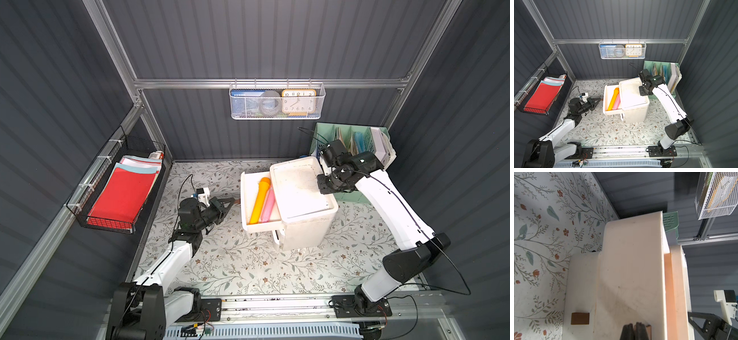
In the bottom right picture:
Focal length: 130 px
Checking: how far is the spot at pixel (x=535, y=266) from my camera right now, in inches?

Around 9.1 in.

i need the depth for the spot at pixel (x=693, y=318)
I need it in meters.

Roughly 0.363 m from the viewpoint.

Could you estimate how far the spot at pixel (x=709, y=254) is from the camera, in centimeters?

It's roughly 79.5 cm from the lens.

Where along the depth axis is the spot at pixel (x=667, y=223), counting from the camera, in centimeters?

The depth is 53.4 cm.

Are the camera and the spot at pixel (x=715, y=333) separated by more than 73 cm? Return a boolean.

false

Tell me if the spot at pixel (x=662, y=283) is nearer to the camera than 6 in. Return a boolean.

true

